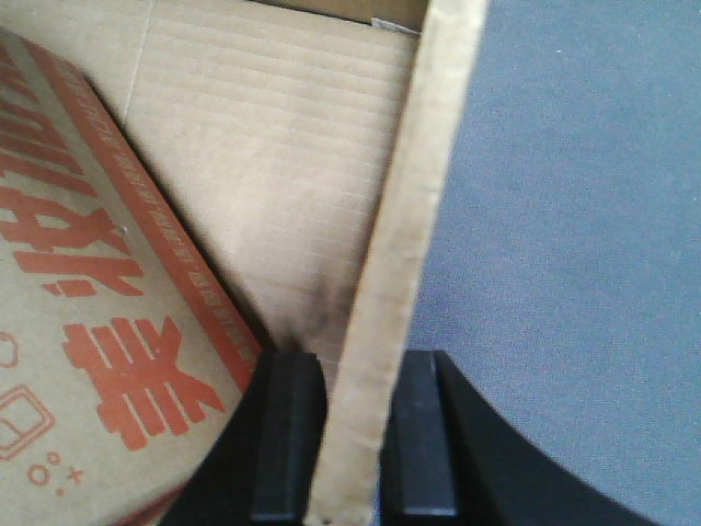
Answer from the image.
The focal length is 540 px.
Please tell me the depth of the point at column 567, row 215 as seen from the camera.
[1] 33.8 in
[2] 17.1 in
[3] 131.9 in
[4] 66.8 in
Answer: [2] 17.1 in
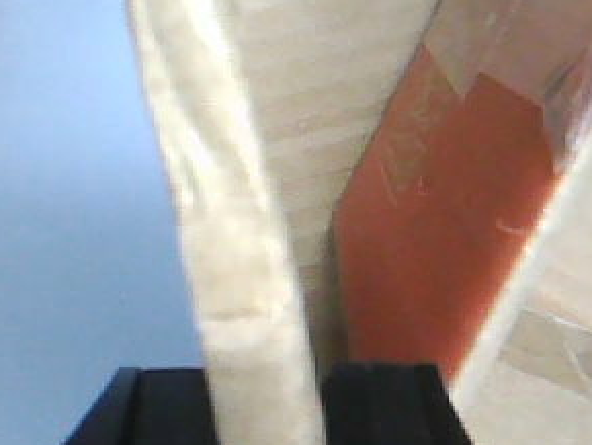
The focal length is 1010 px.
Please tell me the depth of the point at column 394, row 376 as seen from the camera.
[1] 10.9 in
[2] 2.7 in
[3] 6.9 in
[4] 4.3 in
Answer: [4] 4.3 in
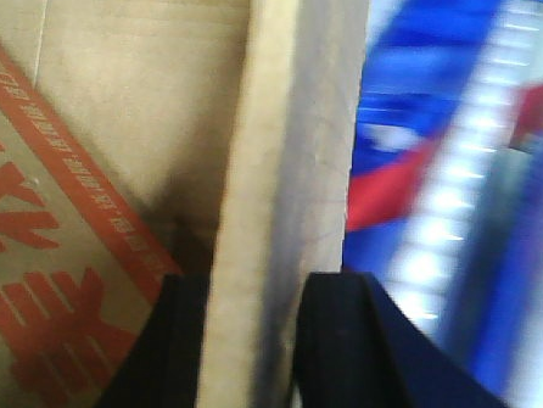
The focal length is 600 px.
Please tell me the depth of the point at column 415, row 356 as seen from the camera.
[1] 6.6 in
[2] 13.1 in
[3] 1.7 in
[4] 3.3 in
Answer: [4] 3.3 in
